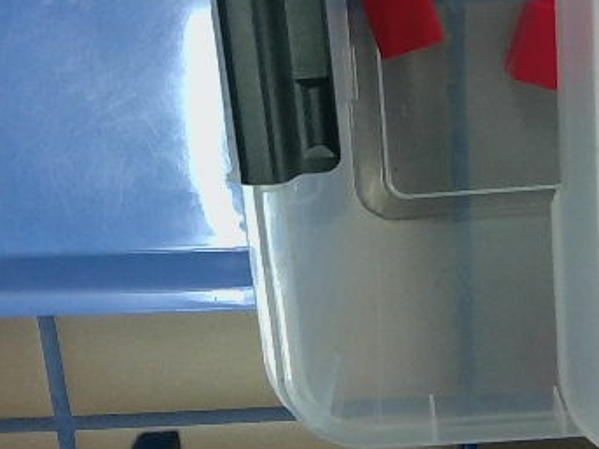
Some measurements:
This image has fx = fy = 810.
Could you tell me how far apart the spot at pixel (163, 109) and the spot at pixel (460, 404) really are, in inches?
9 in

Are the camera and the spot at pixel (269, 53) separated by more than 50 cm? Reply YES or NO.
NO

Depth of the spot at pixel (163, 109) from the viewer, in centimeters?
43 cm

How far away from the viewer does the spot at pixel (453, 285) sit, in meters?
0.44 m

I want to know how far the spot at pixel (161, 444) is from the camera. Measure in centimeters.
14 cm

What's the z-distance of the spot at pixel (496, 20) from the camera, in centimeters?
40 cm

